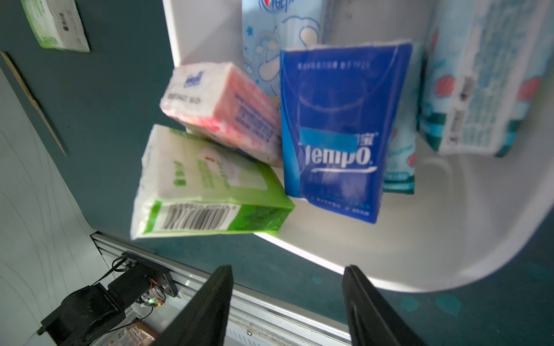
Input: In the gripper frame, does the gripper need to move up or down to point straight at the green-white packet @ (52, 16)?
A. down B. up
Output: B
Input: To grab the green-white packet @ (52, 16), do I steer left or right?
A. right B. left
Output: B
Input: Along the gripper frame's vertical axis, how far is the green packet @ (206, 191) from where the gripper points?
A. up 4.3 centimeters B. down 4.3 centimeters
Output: A
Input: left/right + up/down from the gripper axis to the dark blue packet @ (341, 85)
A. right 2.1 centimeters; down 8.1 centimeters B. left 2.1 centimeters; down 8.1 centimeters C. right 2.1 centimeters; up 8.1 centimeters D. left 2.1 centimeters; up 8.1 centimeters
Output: C
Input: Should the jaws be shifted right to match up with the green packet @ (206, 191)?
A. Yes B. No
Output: B
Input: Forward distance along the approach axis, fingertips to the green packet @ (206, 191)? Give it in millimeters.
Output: 9 millimeters.
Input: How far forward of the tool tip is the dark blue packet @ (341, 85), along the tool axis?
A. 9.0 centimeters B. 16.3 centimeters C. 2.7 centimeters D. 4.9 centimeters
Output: C
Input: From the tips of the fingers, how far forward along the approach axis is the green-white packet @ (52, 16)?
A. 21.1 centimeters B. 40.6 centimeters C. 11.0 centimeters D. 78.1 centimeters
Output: A
